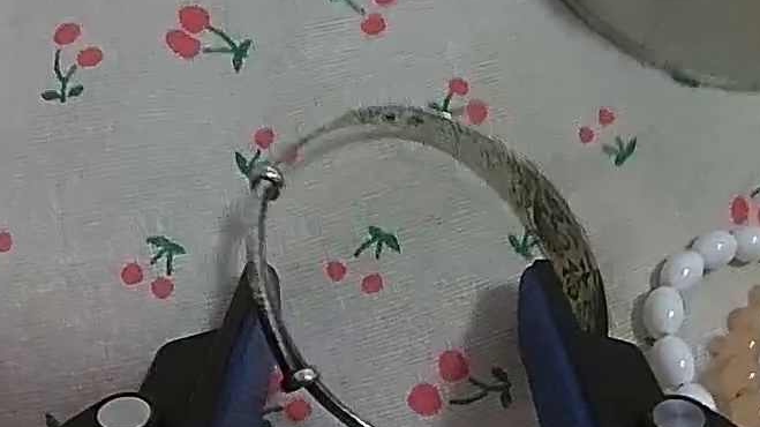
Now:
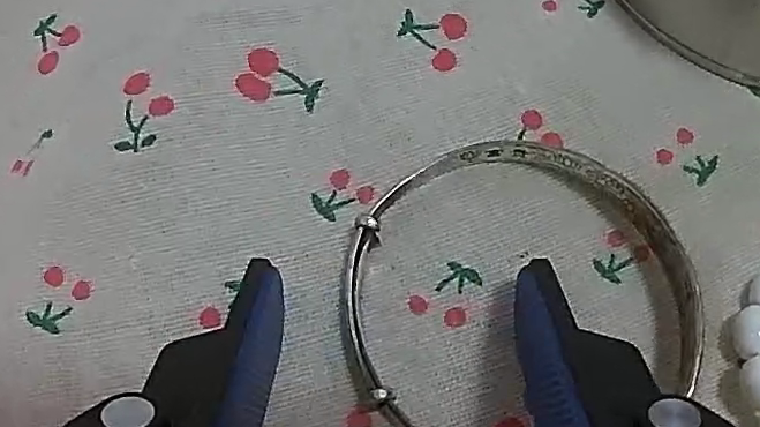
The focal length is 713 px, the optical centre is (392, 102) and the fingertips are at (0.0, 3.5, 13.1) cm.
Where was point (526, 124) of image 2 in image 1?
[452, 91]
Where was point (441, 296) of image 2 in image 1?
[359, 261]
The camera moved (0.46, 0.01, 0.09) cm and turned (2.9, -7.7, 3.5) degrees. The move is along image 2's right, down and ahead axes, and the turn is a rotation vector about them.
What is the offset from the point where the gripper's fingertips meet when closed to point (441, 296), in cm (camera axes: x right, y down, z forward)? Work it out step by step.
Same point in image 1: (359, 261)
Lens distortion: small
Corrected for the turn = (359, 261) rotated by (-2.9, 7.7, -3.5) degrees = (466, 299)
Shift in x = 466 - 441 = 25 px
Pixels from centre = 466 - 392 = 74 px
Depth = (focal length · move right - pixels from centre · move ahead) / shift = (713 · 0.46 - 74 · 0.09) / 25 = (327.98 - 6.66) / 25 = 321.32 / 25 = 12.9 cm
Right of the camera = (x - centre x) · depth / focal length = (441 - 392) · 12.9 / 713 = 0.9 cm
Down from the camera = (y - centre y) · depth / focal length = (296 - 102) · 12.9 / 713 = 3.5 cm
Offset = (right, down, depth) - fingertips = (0.9, 3.5, 12.9) - (0.0, 3.5, 13.1) = (0.9, 0.0, -0.2) cm
Between the fingers? yes
